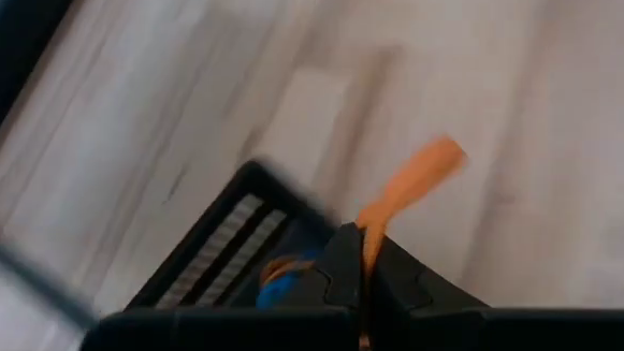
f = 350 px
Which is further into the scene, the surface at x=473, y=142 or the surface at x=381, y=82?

surface at x=381, y=82

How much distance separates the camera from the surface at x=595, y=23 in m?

0.187

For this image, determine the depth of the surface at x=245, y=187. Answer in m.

0.163

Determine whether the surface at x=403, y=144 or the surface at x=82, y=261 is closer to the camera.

surface at x=403, y=144

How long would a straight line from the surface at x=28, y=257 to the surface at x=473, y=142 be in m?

0.315

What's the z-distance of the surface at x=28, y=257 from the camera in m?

0.261

